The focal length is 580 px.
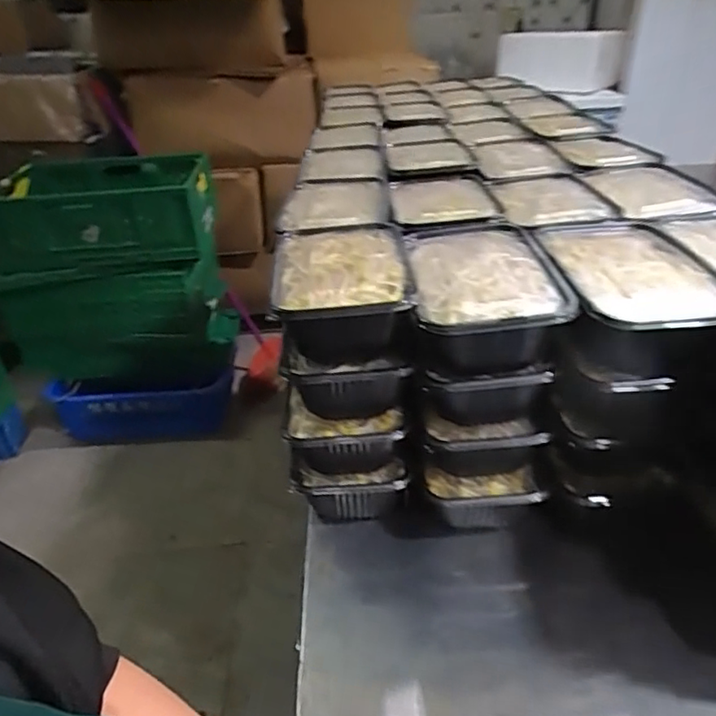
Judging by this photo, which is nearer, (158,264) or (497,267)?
(497,267)

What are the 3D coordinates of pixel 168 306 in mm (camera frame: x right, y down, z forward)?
(-605, -165, 1836)

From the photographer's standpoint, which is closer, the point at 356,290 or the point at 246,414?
the point at 356,290

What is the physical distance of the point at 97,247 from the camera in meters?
1.75

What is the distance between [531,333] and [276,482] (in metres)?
1.44

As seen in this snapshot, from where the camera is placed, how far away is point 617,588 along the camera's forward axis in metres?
0.54

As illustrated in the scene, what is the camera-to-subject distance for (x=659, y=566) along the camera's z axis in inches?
21.05

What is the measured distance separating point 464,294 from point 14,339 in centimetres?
195.6

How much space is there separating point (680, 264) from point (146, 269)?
1.57 m

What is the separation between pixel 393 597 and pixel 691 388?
33.1 centimetres

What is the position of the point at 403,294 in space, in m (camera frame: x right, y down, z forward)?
(0.038, -0.054, 0.488)

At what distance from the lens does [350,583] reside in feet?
1.84

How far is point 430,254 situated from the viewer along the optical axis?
0.56 m

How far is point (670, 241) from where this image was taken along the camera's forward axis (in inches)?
22.20

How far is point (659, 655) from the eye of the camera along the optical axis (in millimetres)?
486

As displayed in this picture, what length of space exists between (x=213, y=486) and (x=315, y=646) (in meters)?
1.39

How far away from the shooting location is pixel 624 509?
0.56 meters

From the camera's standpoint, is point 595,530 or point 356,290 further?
point 595,530

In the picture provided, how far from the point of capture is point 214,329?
212.7cm

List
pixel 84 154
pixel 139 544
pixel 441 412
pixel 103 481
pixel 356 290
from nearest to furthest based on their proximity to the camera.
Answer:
pixel 356 290 → pixel 441 412 → pixel 139 544 → pixel 103 481 → pixel 84 154

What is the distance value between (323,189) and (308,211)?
3.88 inches

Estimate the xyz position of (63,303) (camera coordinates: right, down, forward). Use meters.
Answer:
(-0.949, -0.176, 1.840)

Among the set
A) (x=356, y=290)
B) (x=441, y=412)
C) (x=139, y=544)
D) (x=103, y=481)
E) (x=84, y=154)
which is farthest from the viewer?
(x=84, y=154)
